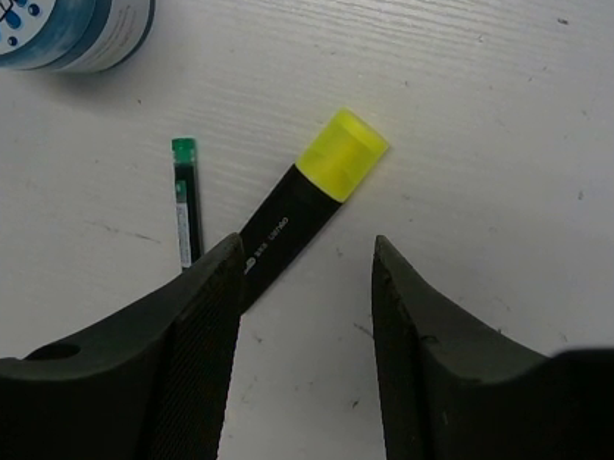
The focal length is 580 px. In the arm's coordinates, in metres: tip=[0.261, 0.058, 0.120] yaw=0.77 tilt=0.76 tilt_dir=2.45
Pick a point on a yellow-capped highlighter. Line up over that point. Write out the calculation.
Yellow-capped highlighter: at (328, 171)
Where the gripper would land: (339, 192)
Offset right in the picture ≈ -0.004 m
Offset up in the picture ≈ 0.008 m
Picture right, in the arm's axes = (cos(yaw), sin(yaw)) = (cos(0.77), sin(0.77)) = (0.718, 0.696)
Picture up, in the arm's axes = (-sin(yaw), cos(yaw)) = (-0.696, 0.718)
Move = offset right × picture right + offset up × picture up = -0.004 × (0.718, 0.696) + 0.008 × (-0.696, 0.718) = (-0.008, 0.003) m
Target = tip + move = (0.261, 0.058) + (-0.008, 0.003) = (0.253, 0.061) m
Length of the move = √((-0.008)² + 0.003²) = 0.009 m
Lined up to begin with (within 0.02 m)? 0.009 < 0.02, so yes
